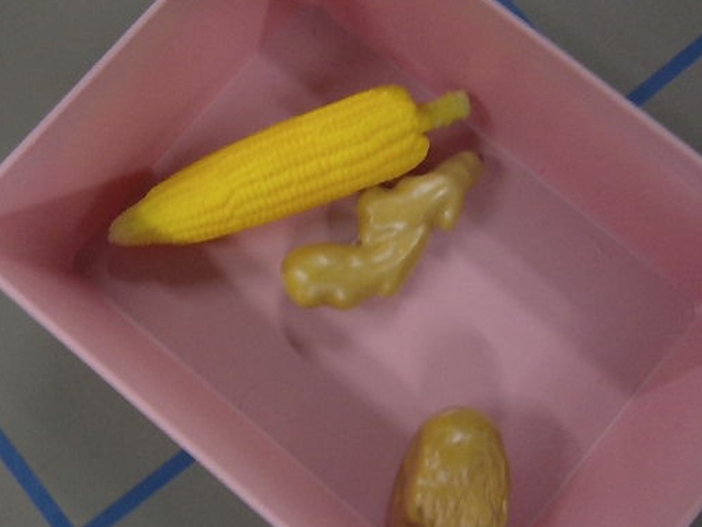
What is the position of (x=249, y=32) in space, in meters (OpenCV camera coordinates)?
(-0.058, -0.132, 0.374)

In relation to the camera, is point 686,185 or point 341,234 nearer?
point 686,185

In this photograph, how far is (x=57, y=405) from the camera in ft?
1.19

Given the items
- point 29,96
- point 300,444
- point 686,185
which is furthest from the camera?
point 29,96

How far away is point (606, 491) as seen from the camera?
32.3 cm

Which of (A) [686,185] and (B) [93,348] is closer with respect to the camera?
(B) [93,348]

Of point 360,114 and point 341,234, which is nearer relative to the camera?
point 360,114

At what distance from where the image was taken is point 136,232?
348mm

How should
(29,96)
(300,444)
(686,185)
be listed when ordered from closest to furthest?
(686,185)
(300,444)
(29,96)

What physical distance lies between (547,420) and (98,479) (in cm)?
25.6

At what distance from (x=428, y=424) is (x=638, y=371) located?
0.14m

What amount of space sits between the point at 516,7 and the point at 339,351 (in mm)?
238

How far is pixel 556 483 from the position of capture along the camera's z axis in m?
0.36

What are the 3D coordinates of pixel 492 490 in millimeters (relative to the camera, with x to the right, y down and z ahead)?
(68, 109, 311)

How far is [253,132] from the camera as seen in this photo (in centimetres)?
38.8

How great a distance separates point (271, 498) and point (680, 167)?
23.9 cm

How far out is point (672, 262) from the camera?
368mm

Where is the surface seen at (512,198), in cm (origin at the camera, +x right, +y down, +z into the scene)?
(9.5, -3.9, 38.8)

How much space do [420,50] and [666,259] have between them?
18.1 cm

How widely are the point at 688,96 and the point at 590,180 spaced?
0.337 feet

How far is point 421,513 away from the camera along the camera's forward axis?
0.31 metres

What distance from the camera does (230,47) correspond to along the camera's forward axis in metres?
0.37

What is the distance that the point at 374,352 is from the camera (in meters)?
0.37
